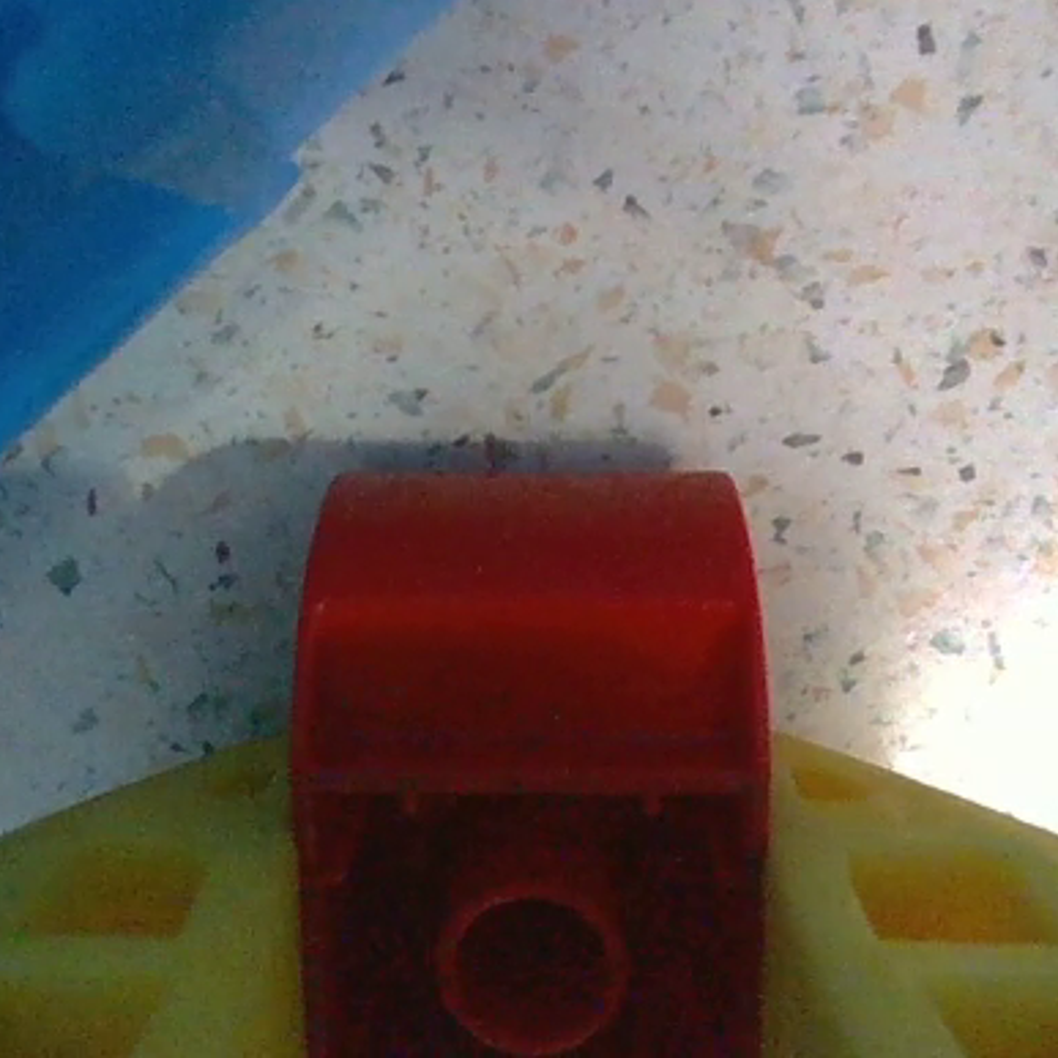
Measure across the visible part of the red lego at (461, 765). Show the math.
True size ≈ 3.1 cm
Edges: (293, 765), (766, 765)
Size in pixels = 766 - 293 = 473 px
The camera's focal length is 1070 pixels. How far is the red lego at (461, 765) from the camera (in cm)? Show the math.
Depth = focal length * true size / size in pixels = 1070 * 3.1 / 473 = 7.0 cm
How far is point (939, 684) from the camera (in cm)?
9.2
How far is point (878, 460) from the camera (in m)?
0.09
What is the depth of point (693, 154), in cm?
8.6
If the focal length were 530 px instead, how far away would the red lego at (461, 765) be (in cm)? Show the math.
Depth = focal length * true size / size in pixels = 530 * 3.1 / 473 = 3.5 cm
